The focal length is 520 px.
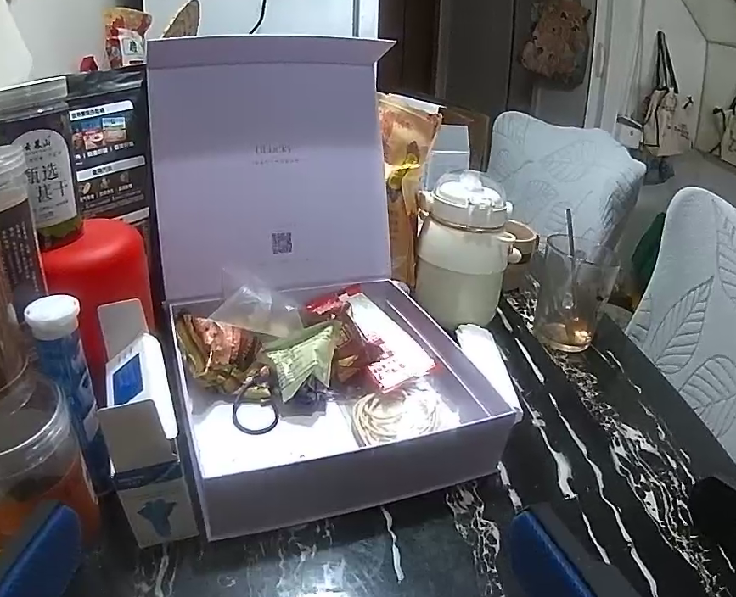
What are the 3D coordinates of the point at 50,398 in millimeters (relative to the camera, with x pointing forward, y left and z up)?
(243, 172, -52)

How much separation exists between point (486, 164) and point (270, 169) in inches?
30.95

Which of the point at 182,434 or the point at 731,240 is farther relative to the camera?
the point at 731,240

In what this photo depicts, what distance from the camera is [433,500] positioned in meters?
0.349

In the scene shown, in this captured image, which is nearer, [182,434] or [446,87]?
[182,434]

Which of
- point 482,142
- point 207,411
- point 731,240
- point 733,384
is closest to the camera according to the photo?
point 207,411

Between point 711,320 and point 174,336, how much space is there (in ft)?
1.926

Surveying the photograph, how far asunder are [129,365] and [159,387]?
42 millimetres

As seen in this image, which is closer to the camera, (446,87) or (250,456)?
(250,456)

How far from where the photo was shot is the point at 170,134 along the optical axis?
42.9 centimetres

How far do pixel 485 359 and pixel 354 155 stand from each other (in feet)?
0.760

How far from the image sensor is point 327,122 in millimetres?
485

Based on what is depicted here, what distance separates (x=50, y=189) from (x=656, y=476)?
52.2 cm

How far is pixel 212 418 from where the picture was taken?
0.395 metres

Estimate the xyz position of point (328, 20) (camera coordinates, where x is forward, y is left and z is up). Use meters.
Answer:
(1.020, 0.064, 0.607)

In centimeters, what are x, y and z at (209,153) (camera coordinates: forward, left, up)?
(44.5, 13.9, 13.4)

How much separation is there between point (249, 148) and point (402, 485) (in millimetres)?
320

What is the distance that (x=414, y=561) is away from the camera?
0.300 meters

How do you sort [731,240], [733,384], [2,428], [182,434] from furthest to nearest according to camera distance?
1. [731,240]
2. [733,384]
3. [182,434]
4. [2,428]

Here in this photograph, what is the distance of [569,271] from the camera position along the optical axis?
510 mm

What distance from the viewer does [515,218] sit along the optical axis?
0.968 m

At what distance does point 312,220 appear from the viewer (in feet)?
1.606

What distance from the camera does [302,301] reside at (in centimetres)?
49.6
